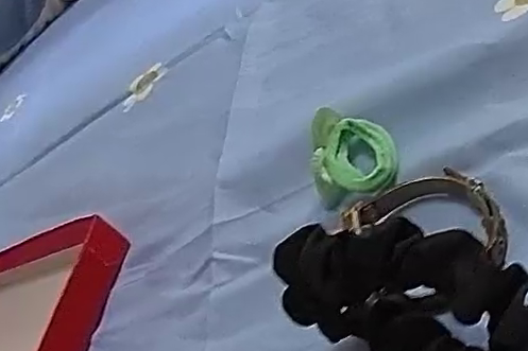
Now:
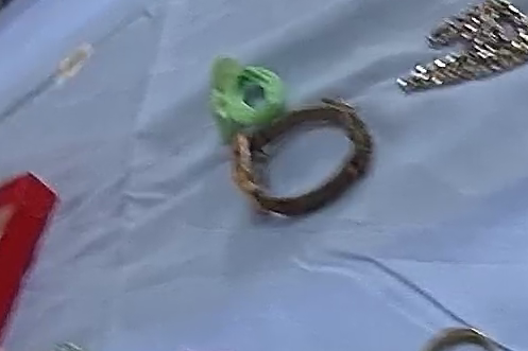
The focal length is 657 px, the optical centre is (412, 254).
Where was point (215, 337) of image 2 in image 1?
out of view
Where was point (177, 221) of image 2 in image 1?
[274, 295]
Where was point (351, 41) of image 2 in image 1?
[471, 96]
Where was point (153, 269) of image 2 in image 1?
out of view
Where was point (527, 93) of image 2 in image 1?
out of view
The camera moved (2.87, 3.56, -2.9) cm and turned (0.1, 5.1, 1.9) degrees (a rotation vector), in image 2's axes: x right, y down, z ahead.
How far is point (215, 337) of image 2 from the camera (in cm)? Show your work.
In image 1: out of view, so can't triangulate
Depth ≈ 23.7 cm
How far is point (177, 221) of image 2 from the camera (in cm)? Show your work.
In image 1: (274, 295)
Lens distortion: too large to triangulate
Depth ≈ 29.3 cm
